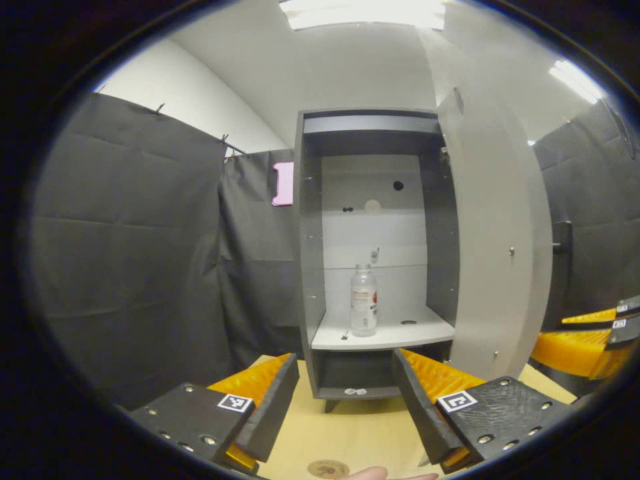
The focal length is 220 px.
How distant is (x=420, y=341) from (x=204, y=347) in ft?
3.741

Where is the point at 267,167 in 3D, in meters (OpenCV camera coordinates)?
(-0.392, -0.591, 1.424)

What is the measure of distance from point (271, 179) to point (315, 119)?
93.0 cm

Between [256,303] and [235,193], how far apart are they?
0.829m

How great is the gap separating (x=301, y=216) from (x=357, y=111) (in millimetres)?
404

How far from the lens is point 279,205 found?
4.577ft

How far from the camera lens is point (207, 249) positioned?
117.4cm

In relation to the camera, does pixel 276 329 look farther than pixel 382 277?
Yes

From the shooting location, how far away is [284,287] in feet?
4.020

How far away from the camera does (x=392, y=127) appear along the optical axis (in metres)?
0.517

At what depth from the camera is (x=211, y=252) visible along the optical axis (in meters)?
1.204

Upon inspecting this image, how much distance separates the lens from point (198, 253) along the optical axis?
1110 mm

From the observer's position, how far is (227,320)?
1224 mm

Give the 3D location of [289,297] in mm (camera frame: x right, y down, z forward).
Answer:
(-189, 385, 1213)

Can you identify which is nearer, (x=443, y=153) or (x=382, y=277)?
(x=443, y=153)

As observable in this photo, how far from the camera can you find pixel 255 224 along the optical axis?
131.8cm

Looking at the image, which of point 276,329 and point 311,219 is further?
point 276,329

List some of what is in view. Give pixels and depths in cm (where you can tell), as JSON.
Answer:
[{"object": "wooden table", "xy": [347, 433]}, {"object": "small cabinet", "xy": [373, 254], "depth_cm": 71.5}]
